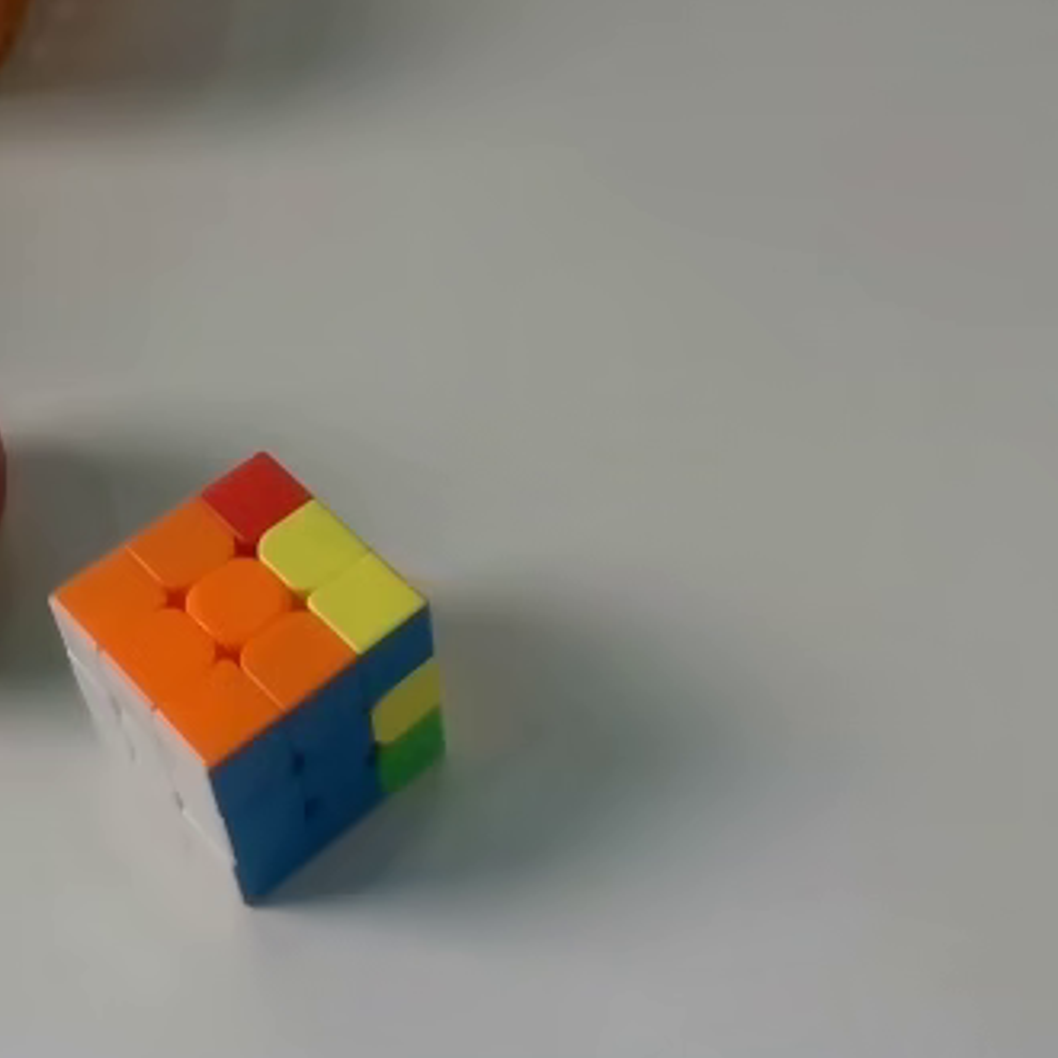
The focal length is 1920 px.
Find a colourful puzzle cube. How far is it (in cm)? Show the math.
Pixel: (254, 658)
Endpoints: (151, 525), (370, 806)
Size in pixels = sqrt((370 - 151)**2 + (806 - 525)**2) = 356 px
Physical size ~ 7.4 cm
Depth = focal length * physical size / size in pixels = 1920 * 7.4 / 356 = 39.9 cm
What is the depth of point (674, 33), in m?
0.571
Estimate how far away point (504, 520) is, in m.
0.456
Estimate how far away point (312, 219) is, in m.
0.530
